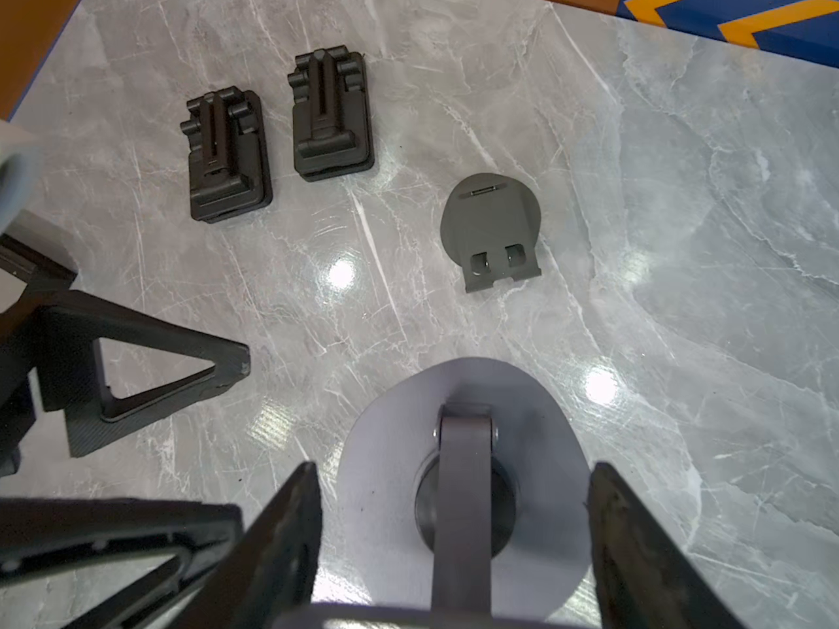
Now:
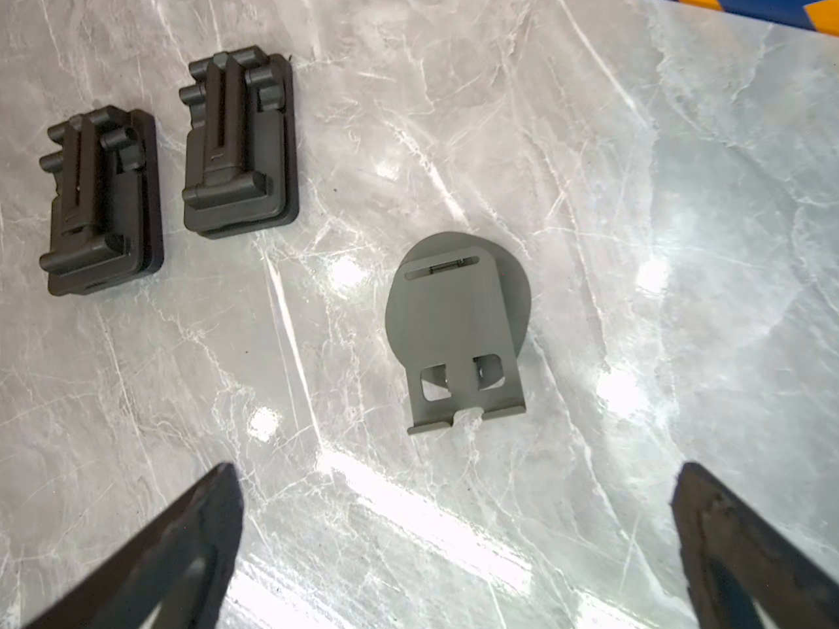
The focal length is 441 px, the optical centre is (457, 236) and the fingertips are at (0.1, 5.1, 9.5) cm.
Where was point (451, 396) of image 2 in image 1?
[490, 272]
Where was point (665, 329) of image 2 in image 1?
[629, 231]
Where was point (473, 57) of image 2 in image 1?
[497, 56]
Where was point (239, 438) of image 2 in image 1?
[337, 315]
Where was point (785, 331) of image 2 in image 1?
[704, 229]
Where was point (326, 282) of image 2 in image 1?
[397, 209]
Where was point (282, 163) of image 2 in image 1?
[365, 126]
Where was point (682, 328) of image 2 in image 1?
[640, 230]
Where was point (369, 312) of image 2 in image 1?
[428, 228]
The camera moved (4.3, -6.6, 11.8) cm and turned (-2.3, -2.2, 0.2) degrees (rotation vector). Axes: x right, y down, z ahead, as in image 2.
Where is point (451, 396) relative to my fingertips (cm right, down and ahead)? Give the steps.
In image 1: (490, 272)
Lens distortion: small
Corrected for the turn = (490, 272) rotated by (2.3, 2.2, -0.2) degrees = (507, 254)
Shift in y = 254 − 396 = -142 px
Pixels from centre = 254 − 236 = 18 px
Depth = (focal length × move down − pixels from centre × move ahead) / shift = (441 × (-6.6) − 18 × 11.8) / (-142) = (-2910.6 − 212.4) / (-142) = -3123 / (-142) = 22.0 cm
Right of the camera ≈ -0.3 cm
Down from the camera ≈ 7.5 cm
Offset = (right, down, depth) − fingertips = (-0.3, 7.5, 22.0) − (0.1, 5.1, 9.5) = (-0.4, 2.4, 12.5) cm
Is that point where the fingertips would close? no
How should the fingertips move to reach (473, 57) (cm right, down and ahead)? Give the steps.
In image 1: (497, 56)
Lens distortion: small
Corrected for the turn = (497, 56) rotated by (2.3, 2.2, -0.2) degrees = (514, 34)
Shift in x = 514 − 473 = 41 px
Pixels from centre = 514 − 457 = 57 px
Depth = (focal length × move right − pixels from centre × move ahead) / shift = (441 × 4.3 − 57 × 11.8) / 41 = (1896.3 − 672.6) / 41 = 1223.7 / 41 = 29.8 cm
Right of the camera ≈ 1.1 cm
Down from the camera ≈ -11.2 cm
Offset = (right, down, depth) − fingertips = (1.1, -11.2, 29.8) − (0.1, 5.1, 9.5) = (1.0, -16.3, 20.3) cm
Is that point where the fingertips would close? no
